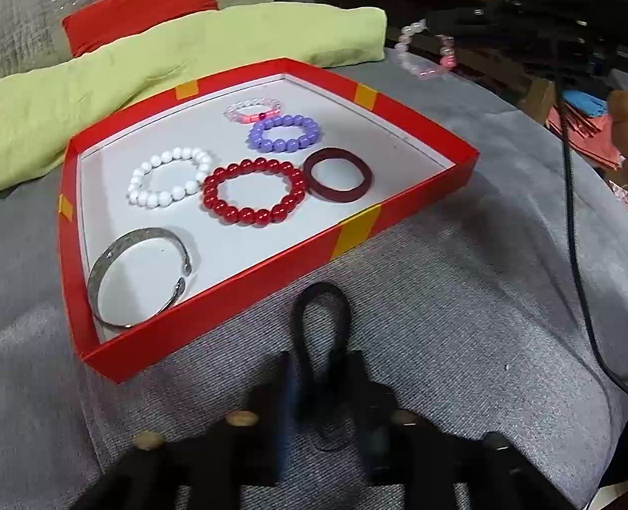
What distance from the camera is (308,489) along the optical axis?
3.64 inches

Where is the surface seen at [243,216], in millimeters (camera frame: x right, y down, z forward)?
(-38, -21, 164)

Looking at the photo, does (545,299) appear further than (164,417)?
Yes

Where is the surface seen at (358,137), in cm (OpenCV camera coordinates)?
(3.6, -9.7, 24.0)

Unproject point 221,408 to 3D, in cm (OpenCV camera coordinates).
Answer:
(-3.8, 6.2, 11.1)

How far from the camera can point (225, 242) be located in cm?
16.1

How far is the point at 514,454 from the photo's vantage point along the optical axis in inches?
2.07

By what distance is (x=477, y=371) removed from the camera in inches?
4.84

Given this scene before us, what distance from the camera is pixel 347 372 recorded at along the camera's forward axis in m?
0.103

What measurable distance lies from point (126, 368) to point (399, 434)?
0.113 m

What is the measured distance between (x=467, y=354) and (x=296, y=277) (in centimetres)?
9.1

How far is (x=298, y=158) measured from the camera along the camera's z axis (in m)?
0.213

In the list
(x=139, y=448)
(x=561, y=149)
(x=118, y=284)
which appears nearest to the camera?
(x=139, y=448)

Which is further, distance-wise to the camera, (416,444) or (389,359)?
(389,359)

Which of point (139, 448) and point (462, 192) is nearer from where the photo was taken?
point (139, 448)

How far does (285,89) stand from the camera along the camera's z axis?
0.310 m

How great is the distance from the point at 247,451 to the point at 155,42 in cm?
44.1

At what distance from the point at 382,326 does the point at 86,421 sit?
152mm

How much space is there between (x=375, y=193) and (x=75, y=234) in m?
0.199

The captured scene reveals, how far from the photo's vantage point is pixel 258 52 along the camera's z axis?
0.331 meters

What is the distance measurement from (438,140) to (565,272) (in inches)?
5.52

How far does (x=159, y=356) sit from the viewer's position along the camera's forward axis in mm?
120

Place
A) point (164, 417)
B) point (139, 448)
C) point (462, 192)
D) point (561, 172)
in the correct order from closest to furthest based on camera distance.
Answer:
1. point (139, 448)
2. point (164, 417)
3. point (462, 192)
4. point (561, 172)
